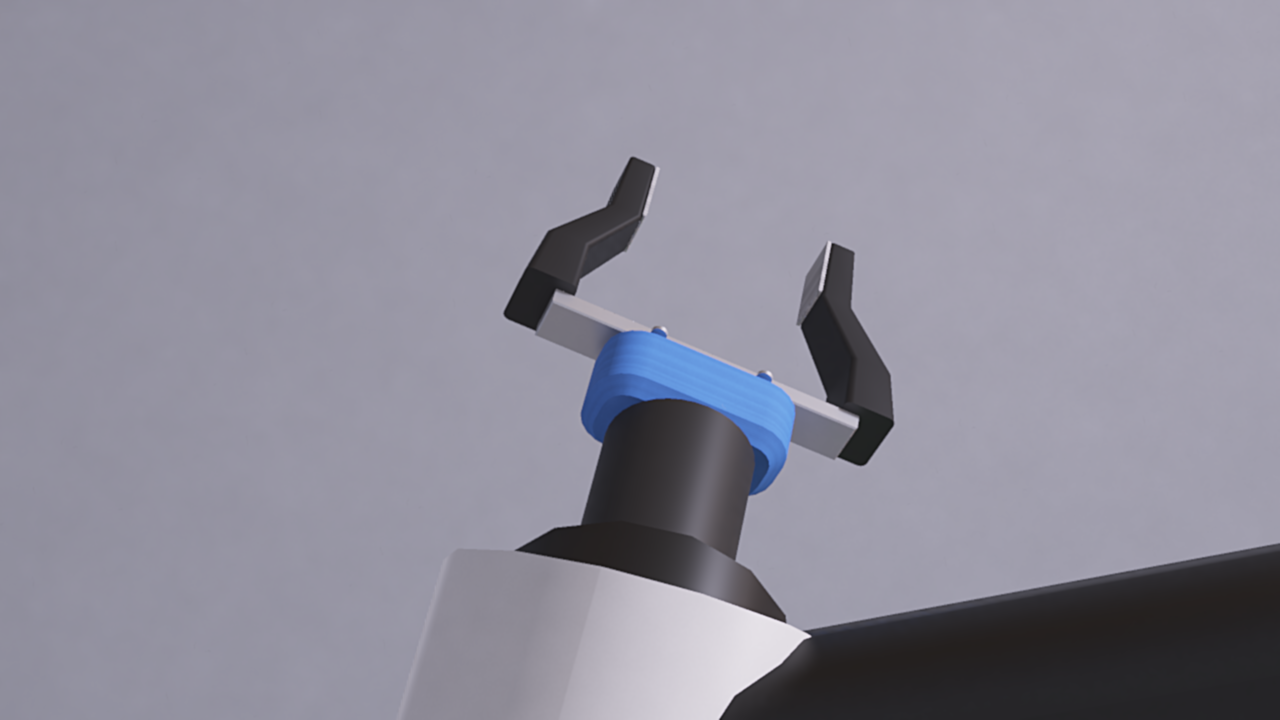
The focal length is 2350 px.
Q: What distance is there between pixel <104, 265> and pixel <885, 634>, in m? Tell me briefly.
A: Roughly 1.50 m.
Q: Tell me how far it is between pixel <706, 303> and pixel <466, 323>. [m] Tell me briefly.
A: Roughly 0.20 m in a straight line.
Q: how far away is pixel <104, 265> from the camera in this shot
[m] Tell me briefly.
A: Looks like 1.96 m.
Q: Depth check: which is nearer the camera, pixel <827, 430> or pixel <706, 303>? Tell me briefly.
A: Pixel <827, 430>, I think.
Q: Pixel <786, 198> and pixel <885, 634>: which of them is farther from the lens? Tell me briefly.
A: Pixel <786, 198>, I'd say.
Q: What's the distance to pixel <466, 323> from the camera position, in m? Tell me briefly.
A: 1.95 m or so.
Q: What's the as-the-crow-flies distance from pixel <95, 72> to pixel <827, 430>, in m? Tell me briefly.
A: roughly 1.42 m
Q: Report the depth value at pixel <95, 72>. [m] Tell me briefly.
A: About 2.00 m.
